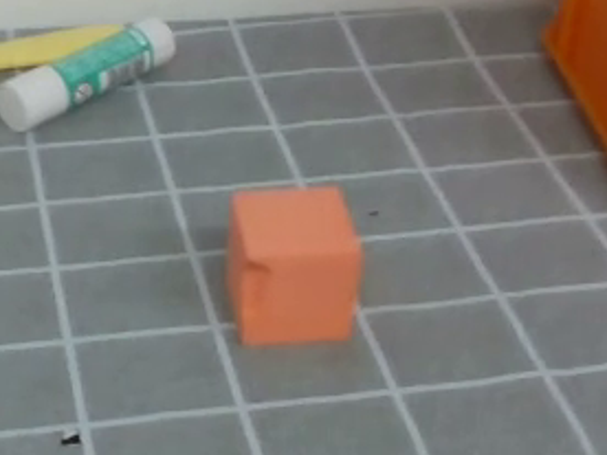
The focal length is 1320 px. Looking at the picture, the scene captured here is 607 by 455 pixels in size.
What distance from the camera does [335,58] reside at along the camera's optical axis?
1.959 feet

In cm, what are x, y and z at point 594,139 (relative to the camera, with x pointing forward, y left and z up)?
(55.4, -11.5, 3.4)

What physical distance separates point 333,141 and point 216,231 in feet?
0.26

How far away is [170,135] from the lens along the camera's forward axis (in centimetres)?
53.9

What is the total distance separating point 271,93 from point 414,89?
0.199ft

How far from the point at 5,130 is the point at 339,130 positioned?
0.14m

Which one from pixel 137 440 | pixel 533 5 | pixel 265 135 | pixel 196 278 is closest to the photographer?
pixel 137 440

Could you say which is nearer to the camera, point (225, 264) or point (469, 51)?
point (225, 264)

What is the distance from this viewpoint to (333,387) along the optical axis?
1.389ft

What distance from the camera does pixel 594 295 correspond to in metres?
0.47

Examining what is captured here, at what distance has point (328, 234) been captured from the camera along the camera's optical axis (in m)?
0.43

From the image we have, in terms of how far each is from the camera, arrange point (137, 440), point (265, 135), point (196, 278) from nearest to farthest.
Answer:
point (137, 440), point (196, 278), point (265, 135)

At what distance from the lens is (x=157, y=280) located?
0.46 m

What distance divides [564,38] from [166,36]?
0.17 meters

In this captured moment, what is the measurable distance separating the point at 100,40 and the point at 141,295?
148mm

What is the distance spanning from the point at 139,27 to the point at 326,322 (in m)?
0.19

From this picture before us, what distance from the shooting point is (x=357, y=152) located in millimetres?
537

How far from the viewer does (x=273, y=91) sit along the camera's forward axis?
0.57 m

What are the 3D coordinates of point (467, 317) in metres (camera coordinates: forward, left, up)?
(0.457, -0.055, -0.031)

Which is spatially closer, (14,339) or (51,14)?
(14,339)

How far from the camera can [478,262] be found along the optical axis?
19.04 inches

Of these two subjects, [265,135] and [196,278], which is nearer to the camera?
[196,278]

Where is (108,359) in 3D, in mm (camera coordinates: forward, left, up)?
(426, 63, -43)
